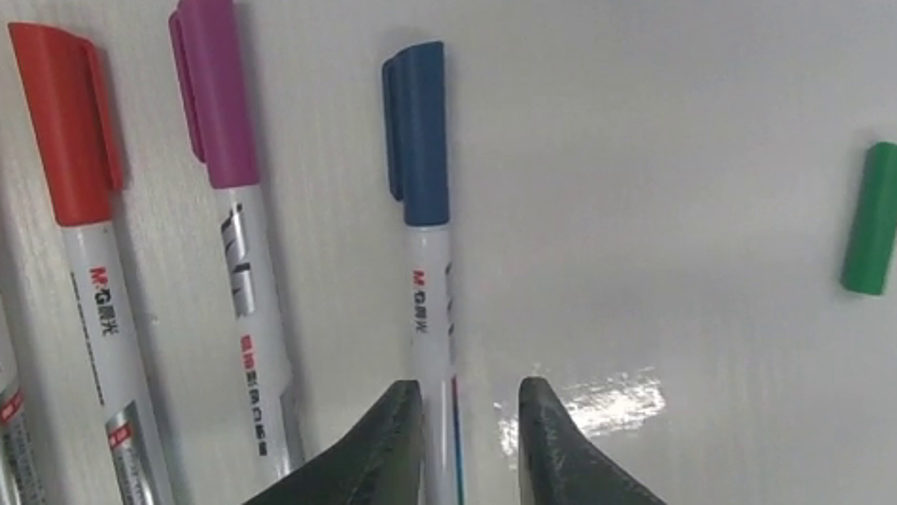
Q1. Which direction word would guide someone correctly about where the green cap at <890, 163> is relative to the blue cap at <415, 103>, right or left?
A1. right

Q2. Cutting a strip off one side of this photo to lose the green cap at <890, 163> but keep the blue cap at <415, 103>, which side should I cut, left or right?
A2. right

